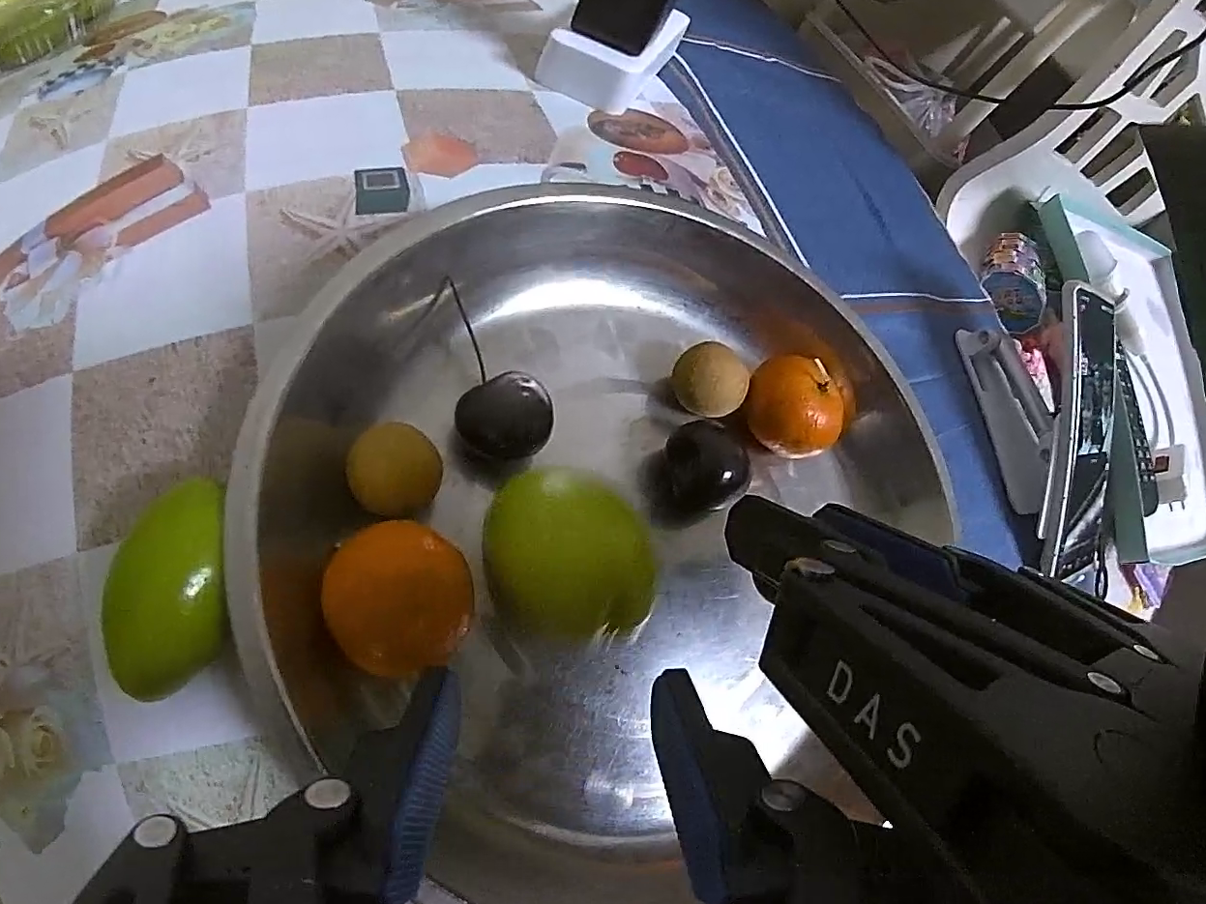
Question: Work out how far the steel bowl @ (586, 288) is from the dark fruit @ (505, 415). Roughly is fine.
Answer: Roughly 0.07 m in a straight line.

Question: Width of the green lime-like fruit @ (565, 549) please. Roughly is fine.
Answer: About 0.04 m across.

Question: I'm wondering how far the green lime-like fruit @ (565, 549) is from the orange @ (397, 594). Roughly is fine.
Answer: roughly 0.04 m

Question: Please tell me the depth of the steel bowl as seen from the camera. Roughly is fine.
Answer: It's 0.19 m away.

